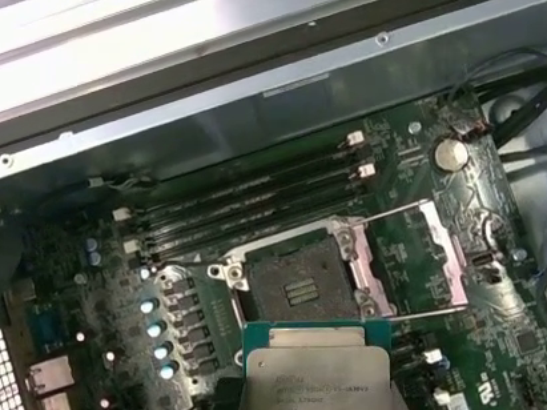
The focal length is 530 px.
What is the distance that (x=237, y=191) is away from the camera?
1.078 feet

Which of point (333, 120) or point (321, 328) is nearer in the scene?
point (321, 328)

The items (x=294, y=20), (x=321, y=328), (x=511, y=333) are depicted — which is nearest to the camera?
(x=321, y=328)

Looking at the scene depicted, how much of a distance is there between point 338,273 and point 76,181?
0.518 ft

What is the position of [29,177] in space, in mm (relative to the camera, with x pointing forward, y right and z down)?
(244, -112, -13)

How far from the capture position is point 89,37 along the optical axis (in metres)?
0.36

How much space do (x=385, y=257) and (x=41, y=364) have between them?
0.683 feet

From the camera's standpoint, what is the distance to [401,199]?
325mm

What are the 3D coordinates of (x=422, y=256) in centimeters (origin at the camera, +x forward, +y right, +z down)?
(32.2, 9.2, 3.1)

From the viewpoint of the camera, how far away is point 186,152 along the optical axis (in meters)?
0.30

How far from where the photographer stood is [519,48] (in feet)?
0.93

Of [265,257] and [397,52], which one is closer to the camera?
[397,52]

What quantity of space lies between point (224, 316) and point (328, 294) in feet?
0.21

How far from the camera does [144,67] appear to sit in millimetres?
359

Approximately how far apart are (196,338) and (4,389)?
4.10 inches

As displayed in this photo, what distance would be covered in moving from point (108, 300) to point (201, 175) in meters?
0.10

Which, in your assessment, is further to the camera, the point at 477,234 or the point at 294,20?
the point at 294,20

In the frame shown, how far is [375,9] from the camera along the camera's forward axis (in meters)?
0.18

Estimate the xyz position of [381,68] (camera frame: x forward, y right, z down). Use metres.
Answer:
(0.234, 0.048, -0.061)

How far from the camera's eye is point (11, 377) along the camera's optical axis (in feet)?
0.95

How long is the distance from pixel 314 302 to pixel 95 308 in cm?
13.5

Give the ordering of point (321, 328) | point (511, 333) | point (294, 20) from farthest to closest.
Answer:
point (294, 20) > point (511, 333) > point (321, 328)

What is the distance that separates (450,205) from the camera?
1.060 ft
